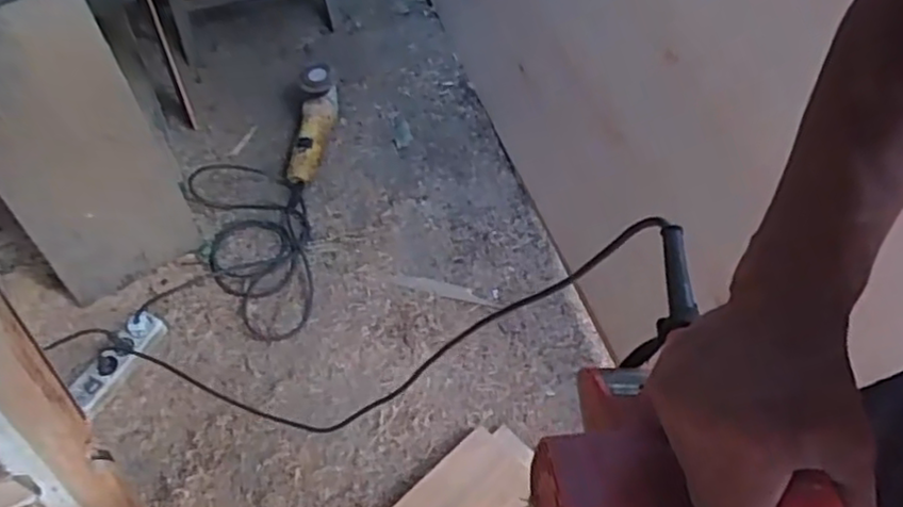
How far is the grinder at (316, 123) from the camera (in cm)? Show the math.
Edges: (324, 63), (306, 183)
Actual size ~ 27.0 cm
Apparent size = sqrt((324 - 306)**2 + (183 - 63)**2) = 121 px
Focal length ~ 700 px
Distance = focal length * actual size / apparent size = 700 * 27.0 / 121 = 156.2 cm
